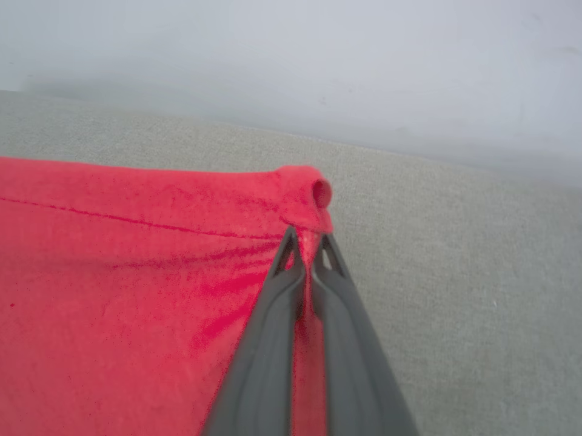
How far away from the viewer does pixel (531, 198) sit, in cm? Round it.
roughly 28 centimeters
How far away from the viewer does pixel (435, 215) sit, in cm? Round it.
roughly 27 centimeters
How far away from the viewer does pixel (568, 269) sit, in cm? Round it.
roughly 24 centimeters
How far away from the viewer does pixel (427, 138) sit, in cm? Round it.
roughly 45 centimeters
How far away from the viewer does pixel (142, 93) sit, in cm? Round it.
roughly 54 centimeters
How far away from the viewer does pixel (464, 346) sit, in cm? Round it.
roughly 21 centimeters
